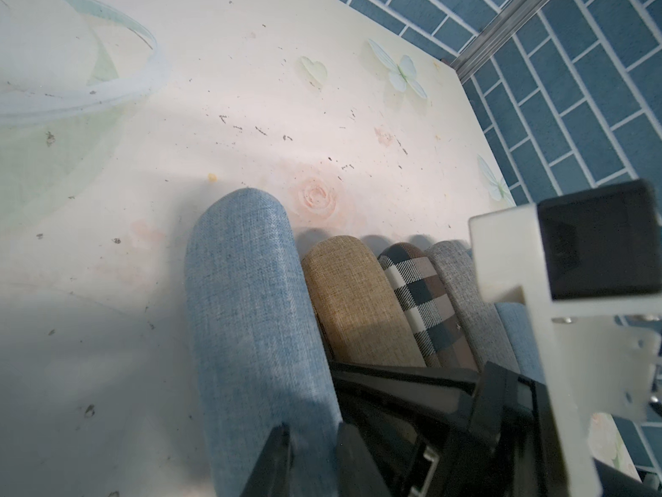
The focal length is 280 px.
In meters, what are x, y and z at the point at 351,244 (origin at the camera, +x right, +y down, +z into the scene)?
(0.014, -0.001, 0.204)

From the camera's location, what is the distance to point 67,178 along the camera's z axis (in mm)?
143

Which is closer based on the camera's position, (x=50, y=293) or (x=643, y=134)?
(x=50, y=293)

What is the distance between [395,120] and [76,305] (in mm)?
370

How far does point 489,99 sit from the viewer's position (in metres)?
0.617

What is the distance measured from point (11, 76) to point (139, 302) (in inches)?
5.22

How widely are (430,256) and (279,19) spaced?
277 millimetres

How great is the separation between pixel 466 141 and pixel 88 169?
514 millimetres

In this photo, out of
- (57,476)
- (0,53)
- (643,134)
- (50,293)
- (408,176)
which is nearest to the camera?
(57,476)

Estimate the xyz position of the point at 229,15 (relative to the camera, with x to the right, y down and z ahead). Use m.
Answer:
(-0.094, -0.197, 0.267)

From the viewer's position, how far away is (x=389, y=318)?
0.189 meters

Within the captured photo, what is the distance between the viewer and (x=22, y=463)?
97 millimetres

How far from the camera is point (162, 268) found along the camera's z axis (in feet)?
0.504

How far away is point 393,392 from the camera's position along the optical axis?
13.0 centimetres

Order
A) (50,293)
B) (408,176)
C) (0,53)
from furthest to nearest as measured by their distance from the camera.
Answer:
(408,176) → (0,53) → (50,293)

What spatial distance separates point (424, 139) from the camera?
409 mm

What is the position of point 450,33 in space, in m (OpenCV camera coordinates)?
(0.215, -0.366, 0.565)

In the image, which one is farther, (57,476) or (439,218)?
(439,218)

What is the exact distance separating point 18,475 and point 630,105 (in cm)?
72.8

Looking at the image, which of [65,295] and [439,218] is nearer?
[65,295]

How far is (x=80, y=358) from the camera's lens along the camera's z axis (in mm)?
119

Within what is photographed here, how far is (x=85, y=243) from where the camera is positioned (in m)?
0.137

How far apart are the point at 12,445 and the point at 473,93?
77.9cm
